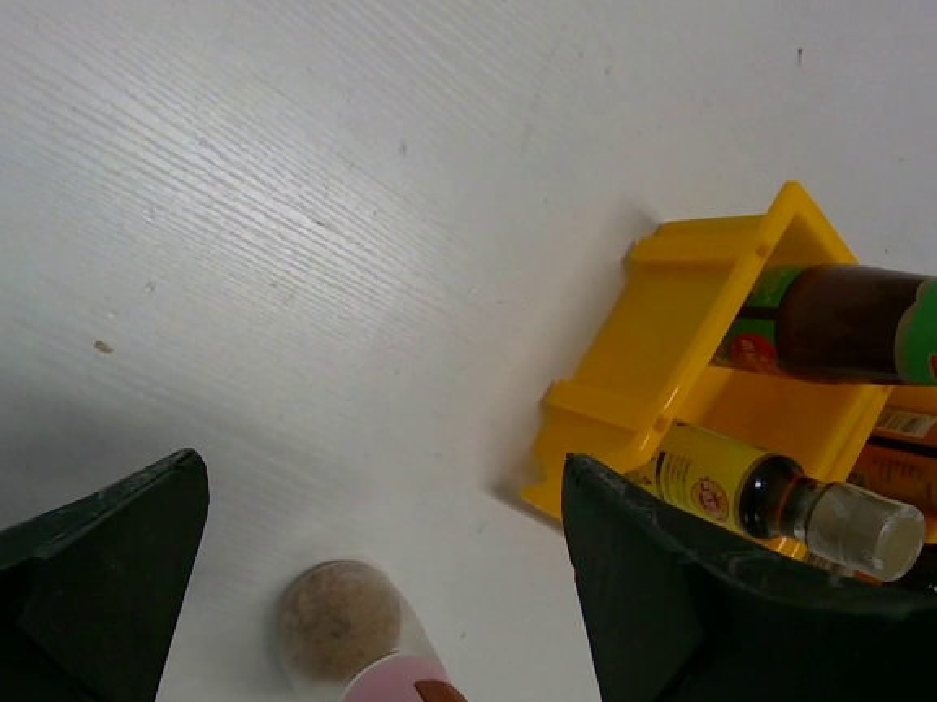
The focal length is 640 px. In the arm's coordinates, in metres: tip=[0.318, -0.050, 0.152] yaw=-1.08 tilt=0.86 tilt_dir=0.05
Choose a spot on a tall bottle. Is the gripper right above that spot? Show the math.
Tall bottle: pixel (823, 322)
Going straight down, the gripper lands at: (252, 395)
Error right in the picture: about 0.206 m
Error up in the picture: about 0.031 m
Picture right, in the arm's axes = (cos(yaw), sin(yaw)) = (cos(-1.08), sin(-1.08)) = (0.471, -0.882)
Picture up, in the arm's axes = (-sin(yaw), cos(yaw)) = (0.882, 0.471)
Move = error right * picture right + error up * picture up = 0.206 * (0.471, -0.882) + 0.031 * (0.882, 0.471) = (0.124, -0.167) m
New position = tip + move = (0.318, -0.050) + (0.124, -0.167) = (0.442, -0.217) m
Length of the move = sqrt(0.124^2 + (-0.167)^2) = 0.208 m
Lined up (within 0.02 m)? 0.208 >= 0.02, so no
